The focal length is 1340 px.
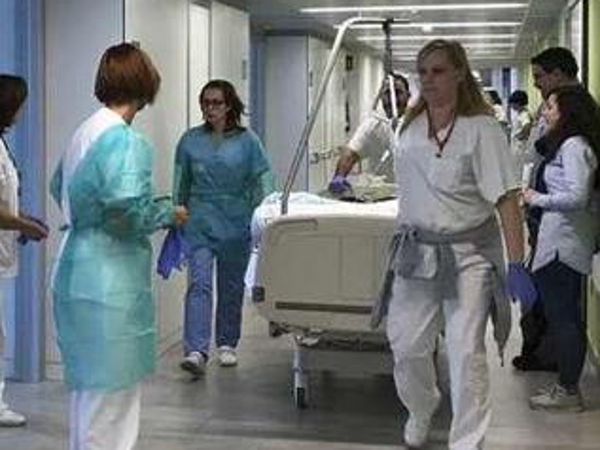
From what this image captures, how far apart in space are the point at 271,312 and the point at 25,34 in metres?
1.96

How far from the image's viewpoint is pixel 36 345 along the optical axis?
6.59m

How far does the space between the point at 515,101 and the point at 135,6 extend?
8.06 metres

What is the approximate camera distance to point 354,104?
59.7 ft

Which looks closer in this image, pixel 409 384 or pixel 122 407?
pixel 122 407

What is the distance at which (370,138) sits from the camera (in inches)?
294

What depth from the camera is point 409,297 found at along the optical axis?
16.3ft

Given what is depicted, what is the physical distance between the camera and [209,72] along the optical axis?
28.2 ft

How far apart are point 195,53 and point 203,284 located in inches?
76.3

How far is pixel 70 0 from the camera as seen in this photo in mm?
6503

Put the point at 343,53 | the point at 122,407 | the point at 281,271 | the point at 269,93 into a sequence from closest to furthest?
the point at 122,407 → the point at 281,271 → the point at 269,93 → the point at 343,53

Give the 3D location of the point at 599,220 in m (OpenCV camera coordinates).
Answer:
(1.27, -0.03, 5.97)

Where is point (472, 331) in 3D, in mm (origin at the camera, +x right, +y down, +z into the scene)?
(590, 368, 4797)

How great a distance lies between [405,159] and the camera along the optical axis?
481 cm

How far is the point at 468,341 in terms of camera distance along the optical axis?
15.8 feet

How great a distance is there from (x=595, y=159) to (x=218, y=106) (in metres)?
1.83

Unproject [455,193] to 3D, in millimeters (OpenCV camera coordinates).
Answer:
(528, -110, 4721)

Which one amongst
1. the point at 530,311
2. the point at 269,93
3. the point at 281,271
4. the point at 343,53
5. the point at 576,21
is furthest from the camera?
the point at 343,53

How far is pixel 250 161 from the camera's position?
21.7 feet

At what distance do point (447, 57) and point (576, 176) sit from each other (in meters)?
1.15

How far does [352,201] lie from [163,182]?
4.04 ft

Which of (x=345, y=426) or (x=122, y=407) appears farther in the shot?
(x=345, y=426)

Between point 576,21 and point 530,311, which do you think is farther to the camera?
point 576,21
